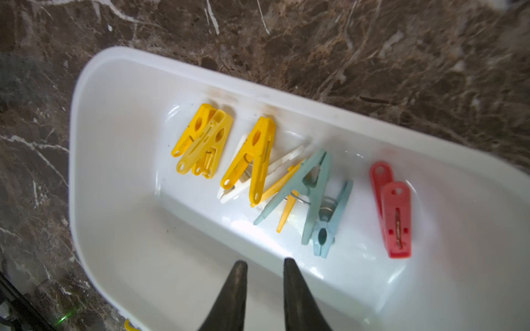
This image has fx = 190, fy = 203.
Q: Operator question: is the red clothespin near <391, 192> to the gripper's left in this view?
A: no
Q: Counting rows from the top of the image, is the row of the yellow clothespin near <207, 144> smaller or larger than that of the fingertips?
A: smaller
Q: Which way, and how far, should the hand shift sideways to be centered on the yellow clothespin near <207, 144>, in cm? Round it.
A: 4 to the left
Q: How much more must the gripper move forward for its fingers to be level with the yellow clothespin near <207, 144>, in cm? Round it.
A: 7
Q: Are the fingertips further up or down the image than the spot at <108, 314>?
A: up
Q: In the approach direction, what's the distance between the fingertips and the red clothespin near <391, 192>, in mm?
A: 19
